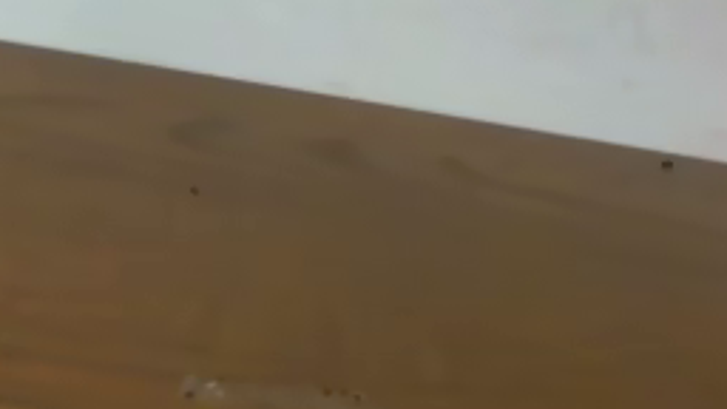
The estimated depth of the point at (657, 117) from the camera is 26.2 inches.
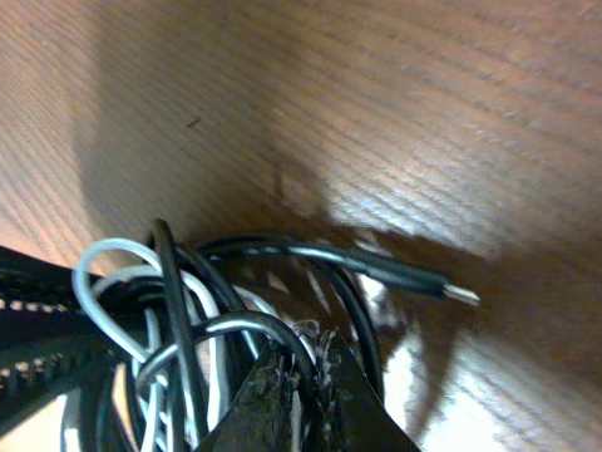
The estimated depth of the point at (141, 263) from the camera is 6.6 inches.
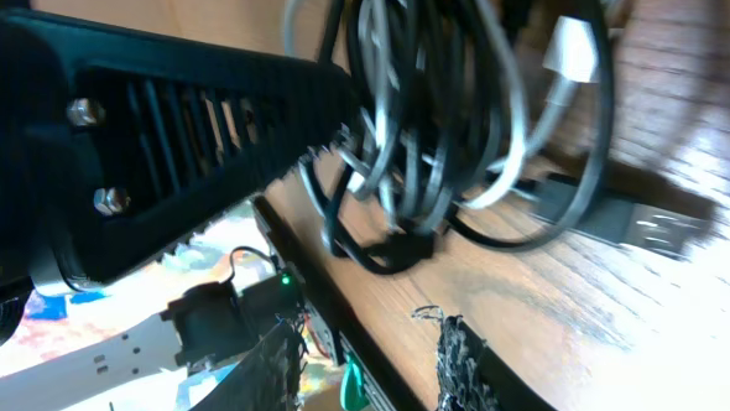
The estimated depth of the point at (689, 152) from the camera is 3.7 inches.
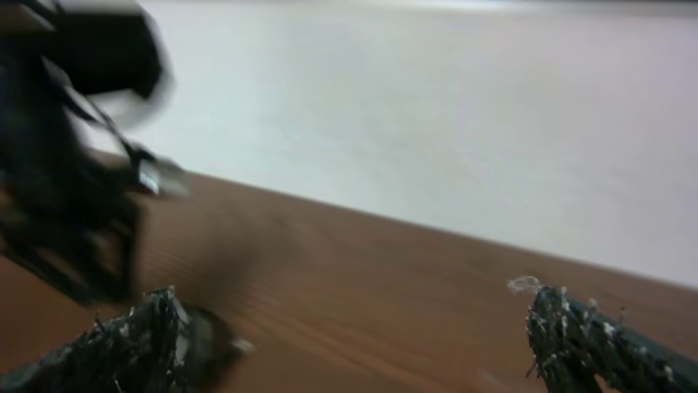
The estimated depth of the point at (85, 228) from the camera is 9.5 inches.
